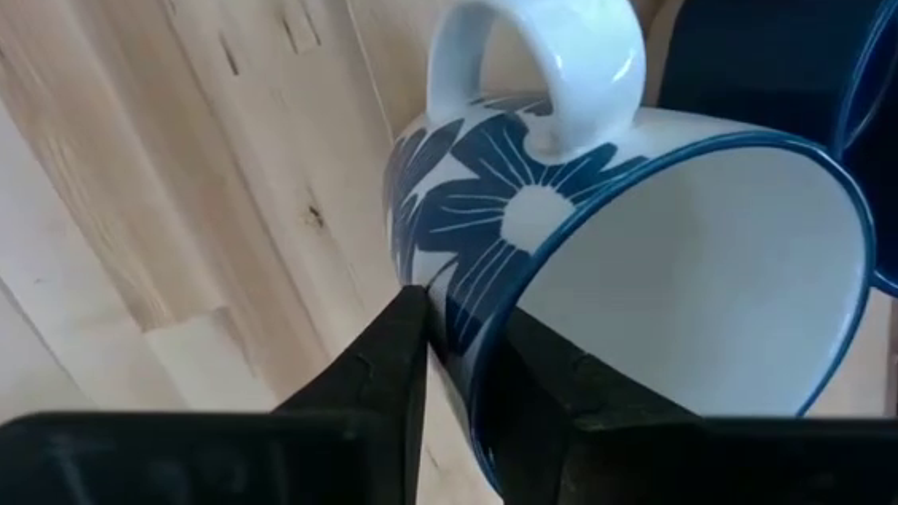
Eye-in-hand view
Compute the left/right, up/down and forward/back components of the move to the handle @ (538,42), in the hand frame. 1.2 centimeters to the right / 5.4 centimeters up / 0.6 centimeters back
